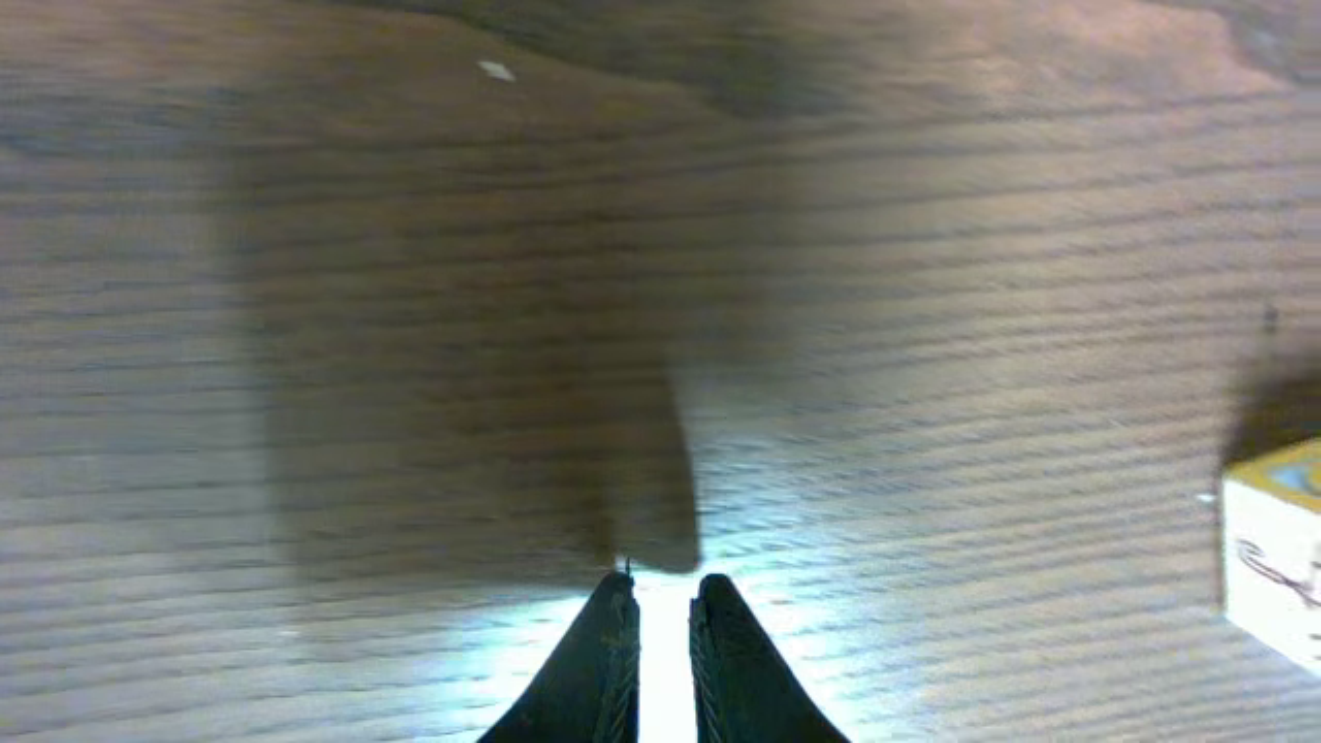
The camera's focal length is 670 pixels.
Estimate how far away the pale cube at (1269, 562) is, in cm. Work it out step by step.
True size ≈ 3.3 cm
Edges: (1269, 450), (1269, 644)
Size in the image = 644 − 450 = 194 px
Distance from the camera = focal length × true size ÷ size in the image = 670 × 3.3 ÷ 194 = 11.4 cm
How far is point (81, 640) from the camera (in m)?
0.091
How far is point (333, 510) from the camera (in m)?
0.093
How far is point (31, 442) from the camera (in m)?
0.085
